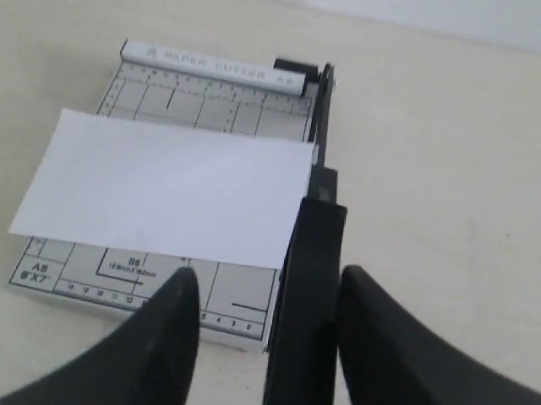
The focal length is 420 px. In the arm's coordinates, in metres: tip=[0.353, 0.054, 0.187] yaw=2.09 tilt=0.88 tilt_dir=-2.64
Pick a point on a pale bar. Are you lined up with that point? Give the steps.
Pale bar: at (211, 66)
Spot straight below the gripper: (256, 371)
Error right in the picture ≈ -0.048 m
Error up in the picture ≈ 0.253 m
Picture right, in the arm's axes = (cos(yaw), sin(yaw)) = (cos(2.09), sin(2.09)) = (-0.496, 0.868)
Picture up, in the arm's axes = (-sin(yaw), cos(yaw)) = (-0.868, -0.496)
Move = error right * picture right + error up * picture up = -0.048 * (-0.496, 0.868) + 0.253 * (-0.868, -0.496) = (-0.196, -0.167) m
Goal = tip + move = (0.353, 0.054) + (-0.196, -0.167) = (0.157, -0.113) m
Length of the move = sqrt((-0.196)^2 + (-0.167)^2) = 0.257 m
Lined up (within 0.02 m)? 0.257 >= 0.02, so no
